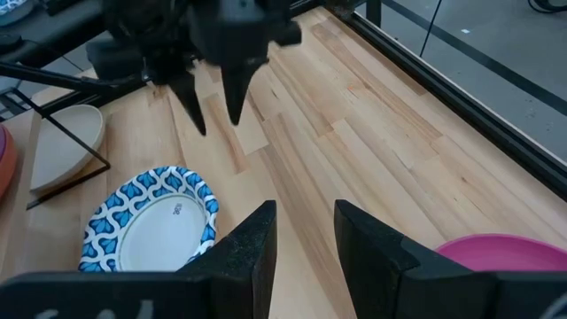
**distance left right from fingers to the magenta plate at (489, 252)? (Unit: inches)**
right 7.7

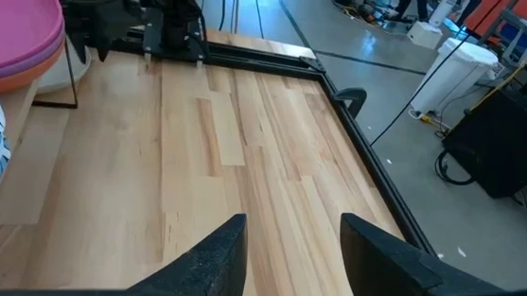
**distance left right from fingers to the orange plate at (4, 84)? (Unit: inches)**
left 9.3

